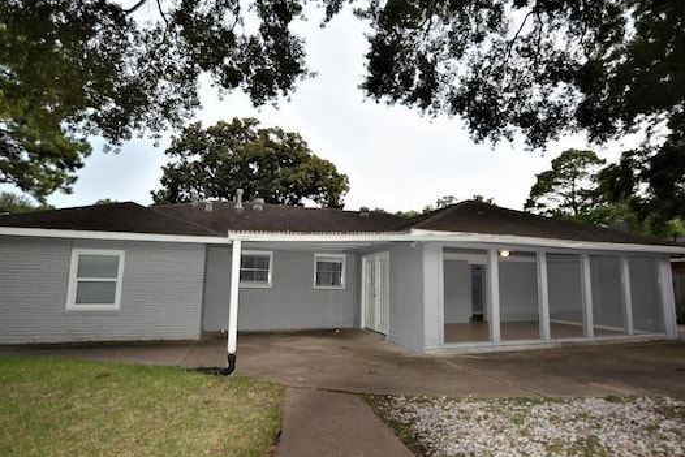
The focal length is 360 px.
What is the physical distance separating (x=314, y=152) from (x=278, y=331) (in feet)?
62.2

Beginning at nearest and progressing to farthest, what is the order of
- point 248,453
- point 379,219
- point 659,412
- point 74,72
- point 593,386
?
1. point 248,453
2. point 659,412
3. point 593,386
4. point 74,72
5. point 379,219

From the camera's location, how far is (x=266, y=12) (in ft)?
26.2

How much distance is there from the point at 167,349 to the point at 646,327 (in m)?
13.4

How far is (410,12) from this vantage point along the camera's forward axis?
776 centimetres

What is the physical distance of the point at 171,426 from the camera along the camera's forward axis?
151 inches

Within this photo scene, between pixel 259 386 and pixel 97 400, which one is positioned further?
pixel 259 386

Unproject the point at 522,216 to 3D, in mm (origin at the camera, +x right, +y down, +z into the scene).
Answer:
(5497, -354, 10704)

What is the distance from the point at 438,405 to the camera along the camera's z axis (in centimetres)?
462

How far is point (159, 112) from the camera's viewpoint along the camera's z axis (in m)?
8.77

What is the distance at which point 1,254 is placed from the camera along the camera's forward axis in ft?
26.5

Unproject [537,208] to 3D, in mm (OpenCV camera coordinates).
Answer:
(15209, -1516, 27405)

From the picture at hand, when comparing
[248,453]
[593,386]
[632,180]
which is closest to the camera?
[248,453]

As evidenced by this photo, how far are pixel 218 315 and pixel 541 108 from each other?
10.3m

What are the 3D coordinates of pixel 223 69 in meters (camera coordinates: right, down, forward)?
(-2.77, -3.70, 8.40)

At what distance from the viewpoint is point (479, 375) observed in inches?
240

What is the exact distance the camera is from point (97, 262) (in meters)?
8.67

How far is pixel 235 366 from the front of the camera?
258 inches

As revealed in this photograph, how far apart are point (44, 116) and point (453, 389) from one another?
33.2 feet

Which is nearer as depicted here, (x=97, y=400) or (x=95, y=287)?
(x=97, y=400)

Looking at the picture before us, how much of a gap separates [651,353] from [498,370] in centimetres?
458

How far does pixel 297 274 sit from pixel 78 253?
5519 millimetres

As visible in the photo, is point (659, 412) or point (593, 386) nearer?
point (659, 412)
